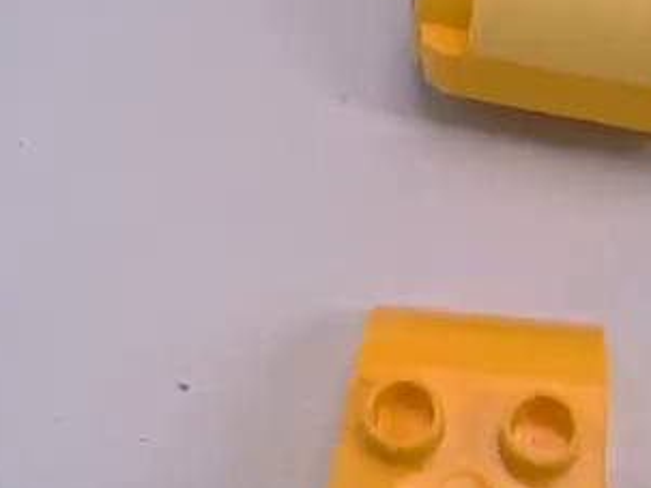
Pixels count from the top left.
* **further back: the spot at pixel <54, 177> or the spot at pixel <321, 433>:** spot at pixel <54, 177>
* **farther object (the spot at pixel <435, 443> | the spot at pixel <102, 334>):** spot at pixel <102, 334>
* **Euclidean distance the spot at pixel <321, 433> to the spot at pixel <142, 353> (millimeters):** 31
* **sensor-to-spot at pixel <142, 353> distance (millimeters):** 133
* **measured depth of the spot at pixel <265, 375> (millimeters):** 128
